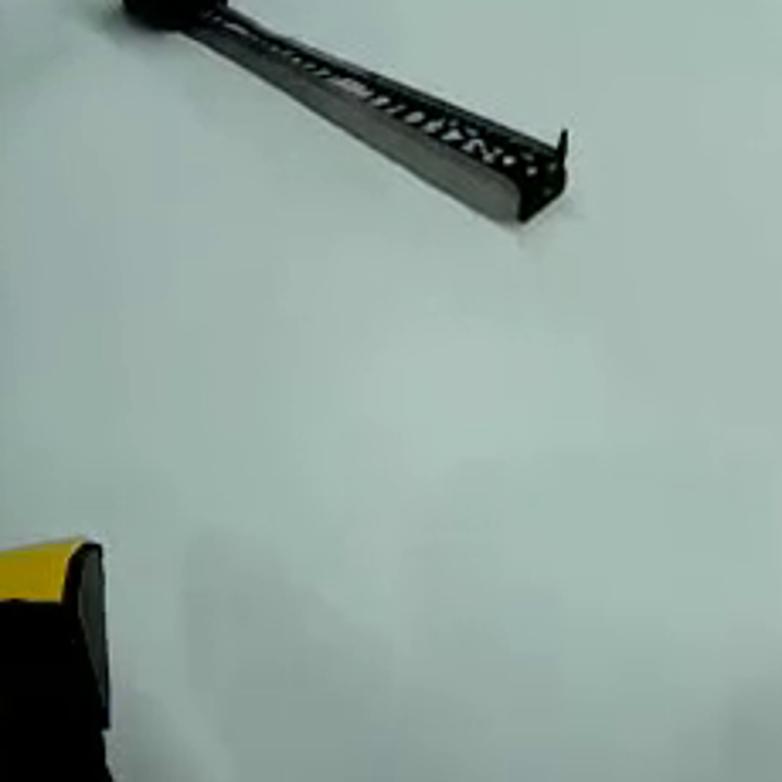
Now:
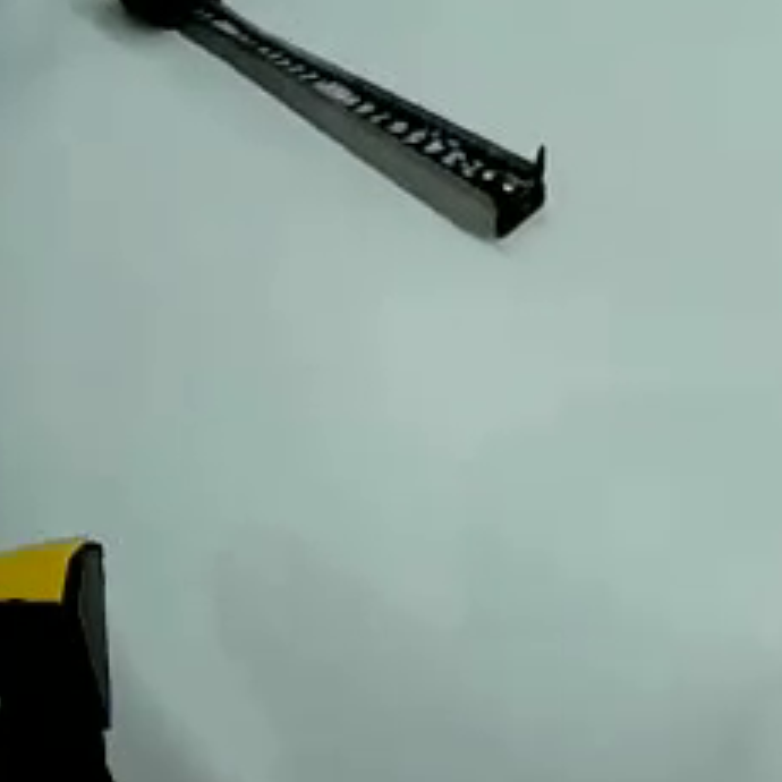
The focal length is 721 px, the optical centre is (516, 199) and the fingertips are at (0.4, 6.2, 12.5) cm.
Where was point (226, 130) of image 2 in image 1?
[235, 127]
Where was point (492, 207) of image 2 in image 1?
[514, 192]
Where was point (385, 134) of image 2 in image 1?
[402, 125]
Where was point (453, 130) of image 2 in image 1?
[472, 119]
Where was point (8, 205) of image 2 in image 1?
[8, 203]
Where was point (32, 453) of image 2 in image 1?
[25, 448]
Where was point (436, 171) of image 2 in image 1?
[456, 159]
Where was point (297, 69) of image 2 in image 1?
[309, 66]
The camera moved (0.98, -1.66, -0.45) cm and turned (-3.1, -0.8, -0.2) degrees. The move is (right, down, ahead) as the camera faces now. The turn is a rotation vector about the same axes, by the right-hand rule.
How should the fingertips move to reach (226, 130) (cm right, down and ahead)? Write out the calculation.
Match in image 1: (235, 127)
Lens distortion: noticeable, but triangulation still works here
Corrected for the turn = (235, 127) rotated by (3.1, 0.8, 0.2) degrees = (245, 87)
Parallax in y = 87 - 130 = -43 px
Pixels from centre = 87 - 199 = -112 px
Depth = (focal length * move down - pixels from centre * move ahead) / parallax = (721 * (-1.66) - (-112) * (-0.45)) / (-43) = (-1196.86 - 50.4) / (-43) = -1247.26 / (-43) = 29.0 cm
Right of the camera ~ -12.5 cm
Down from the camera ~ -3.0 cm
From the fingertips = (right, down, depth) - fingertips = (-12.5, -3.0, 29.0) - (0.4, 6.2, 12.5) = (-12.9, -9.2, 16.5) cm
Would the fingertips close on that exact spot? no
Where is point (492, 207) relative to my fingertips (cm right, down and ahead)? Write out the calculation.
Match in image 1: (514, 192)
Lens distortion: small
Corrected for the turn = (514, 192) rotated by (3.1, 0.8, 0.2) degrees = (524, 153)
Parallax in y = 153 - 207 = -54 px
Pixels from centre = 153 - 199 = -46 px
Depth = (focal length * move down - pixels from centre * move ahead) / parallax = (721 * (-1.66) - (-46) * (-0.45)) / (-54) = (-1196.86 - 20.7) / (-54) = -1217.56 / (-54) = 22.5 cm
Right of the camera = (x - centre x) * depth / focal length = (492 - 516) * 22.5 / 721 = -0.7 cm
Down from the camera = (y - centre y) * depth / focal length = (207 - 199) * 22.5 / 721 = 0.2 cm
From the fingertips = (right, down, depth) - fingertips = (-0.7, 0.2, 22.5) - (0.4, 6.2, 12.5) = (-1.1, -6.0, 10.0) cm
Would the fingertips close on that exact spot? no
